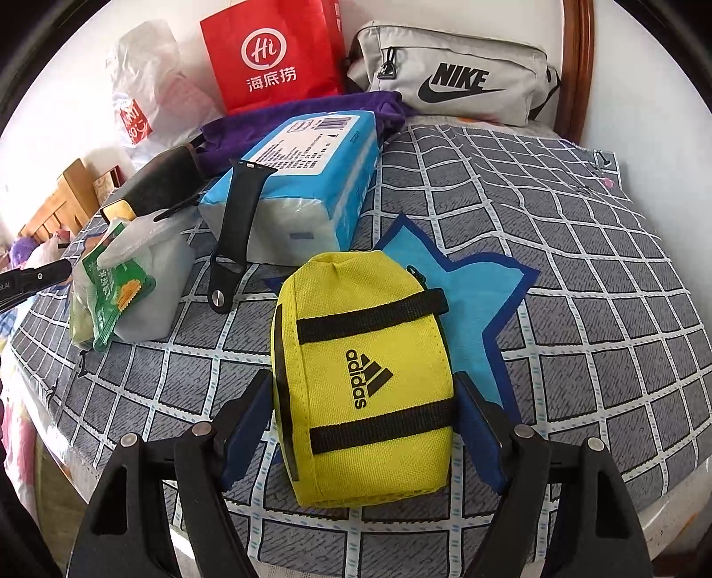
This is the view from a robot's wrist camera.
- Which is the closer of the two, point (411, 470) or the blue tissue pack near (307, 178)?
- point (411, 470)
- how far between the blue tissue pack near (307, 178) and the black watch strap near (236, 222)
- 47 mm
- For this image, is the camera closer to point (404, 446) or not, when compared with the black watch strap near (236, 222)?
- yep
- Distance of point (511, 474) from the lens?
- 54 mm
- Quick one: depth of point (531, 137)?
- 303 mm
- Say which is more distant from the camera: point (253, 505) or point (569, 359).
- point (569, 359)
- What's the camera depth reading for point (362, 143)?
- 185 mm
